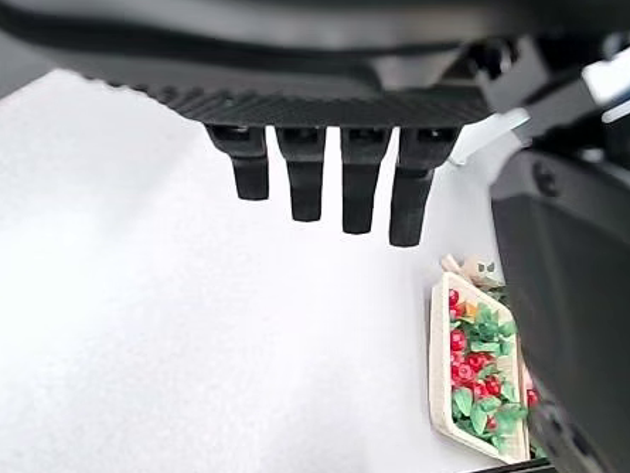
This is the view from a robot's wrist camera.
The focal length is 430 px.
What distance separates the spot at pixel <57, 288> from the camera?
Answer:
around 56.8 cm
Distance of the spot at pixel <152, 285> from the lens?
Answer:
around 66.4 cm
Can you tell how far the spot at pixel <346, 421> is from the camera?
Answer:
around 78.3 cm
